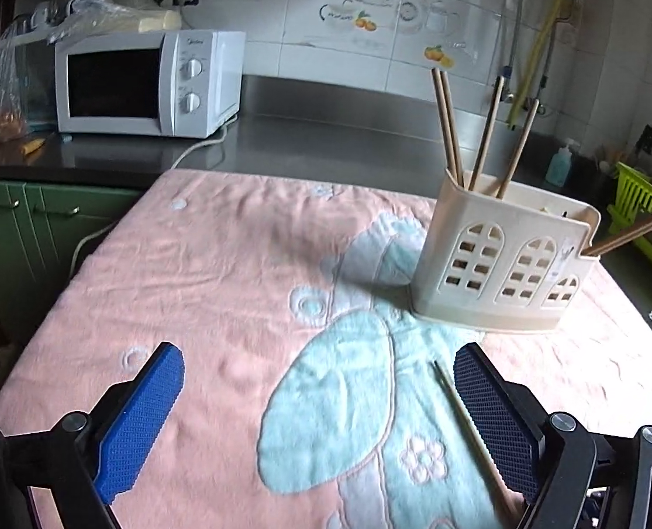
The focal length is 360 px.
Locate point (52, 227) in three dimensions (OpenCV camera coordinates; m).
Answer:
(-0.614, -0.076, 0.639)

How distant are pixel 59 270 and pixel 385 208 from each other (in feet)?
2.512

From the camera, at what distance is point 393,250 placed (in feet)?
1.508

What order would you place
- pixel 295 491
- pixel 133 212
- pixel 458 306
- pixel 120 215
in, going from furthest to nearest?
pixel 120 215 > pixel 133 212 > pixel 458 306 > pixel 295 491

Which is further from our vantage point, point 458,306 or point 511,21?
point 511,21

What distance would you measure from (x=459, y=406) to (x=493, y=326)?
0.117 m

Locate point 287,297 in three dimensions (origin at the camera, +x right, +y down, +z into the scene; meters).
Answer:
(-0.037, 0.033, 0.355)

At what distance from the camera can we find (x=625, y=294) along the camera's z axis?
0.488 metres

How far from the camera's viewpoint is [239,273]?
370mm

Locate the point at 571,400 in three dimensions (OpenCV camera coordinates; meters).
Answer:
(0.244, 0.139, 0.281)

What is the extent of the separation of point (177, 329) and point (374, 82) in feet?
3.161

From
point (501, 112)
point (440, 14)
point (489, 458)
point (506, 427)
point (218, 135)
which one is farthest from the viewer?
point (501, 112)

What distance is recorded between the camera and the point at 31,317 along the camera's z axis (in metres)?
0.798

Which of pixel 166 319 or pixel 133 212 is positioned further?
pixel 133 212

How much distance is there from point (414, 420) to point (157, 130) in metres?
0.758

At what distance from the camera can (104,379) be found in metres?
0.235

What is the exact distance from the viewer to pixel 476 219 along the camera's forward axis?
0.287 meters

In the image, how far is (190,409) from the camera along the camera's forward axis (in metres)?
0.236

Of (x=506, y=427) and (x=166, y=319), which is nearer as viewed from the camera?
(x=506, y=427)

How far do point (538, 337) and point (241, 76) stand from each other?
0.940 meters

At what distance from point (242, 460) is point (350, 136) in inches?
34.26

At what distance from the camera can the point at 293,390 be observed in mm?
268

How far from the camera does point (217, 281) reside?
355mm
